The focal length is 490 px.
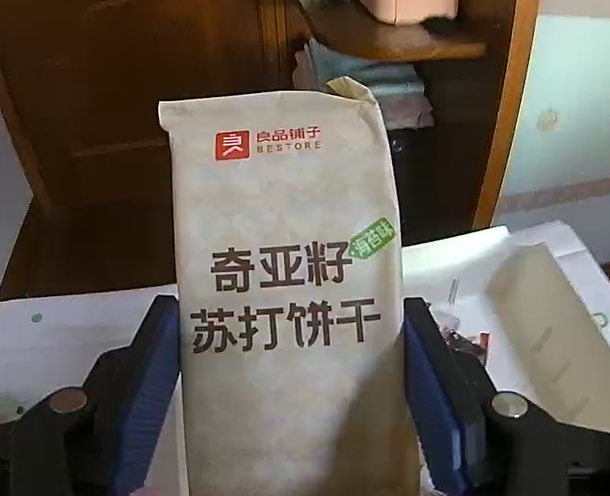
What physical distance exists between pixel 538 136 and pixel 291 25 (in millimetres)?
764

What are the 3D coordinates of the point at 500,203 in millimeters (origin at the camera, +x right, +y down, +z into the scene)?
(437, -89, 1027)

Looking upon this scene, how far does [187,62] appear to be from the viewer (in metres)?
1.319

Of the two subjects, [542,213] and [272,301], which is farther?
[542,213]

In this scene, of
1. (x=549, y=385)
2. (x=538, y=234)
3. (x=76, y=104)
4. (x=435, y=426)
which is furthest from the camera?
(x=76, y=104)

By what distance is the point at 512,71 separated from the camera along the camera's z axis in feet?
2.524

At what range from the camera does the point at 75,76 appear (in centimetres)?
128.1

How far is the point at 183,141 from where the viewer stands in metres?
0.123

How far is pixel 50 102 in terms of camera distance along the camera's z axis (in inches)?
52.05

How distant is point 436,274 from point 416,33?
588 millimetres

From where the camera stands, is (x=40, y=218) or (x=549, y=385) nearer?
(x=549, y=385)

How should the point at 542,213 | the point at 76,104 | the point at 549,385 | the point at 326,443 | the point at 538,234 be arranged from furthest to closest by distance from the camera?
the point at 76,104
the point at 542,213
the point at 538,234
the point at 549,385
the point at 326,443

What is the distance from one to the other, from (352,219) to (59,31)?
1.407 meters

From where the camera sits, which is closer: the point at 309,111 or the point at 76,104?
the point at 309,111

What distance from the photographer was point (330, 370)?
0.110 metres

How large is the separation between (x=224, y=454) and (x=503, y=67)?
837mm

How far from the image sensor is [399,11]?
0.837m

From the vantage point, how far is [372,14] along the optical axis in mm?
899

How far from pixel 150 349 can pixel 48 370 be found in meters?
0.399

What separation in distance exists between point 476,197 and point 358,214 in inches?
36.72

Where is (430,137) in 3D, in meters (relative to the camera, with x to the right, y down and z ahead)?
(0.310, -0.265, 1.147)

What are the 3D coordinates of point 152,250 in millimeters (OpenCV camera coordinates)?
(-463, 15, 1446)

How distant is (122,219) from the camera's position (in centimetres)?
154.0
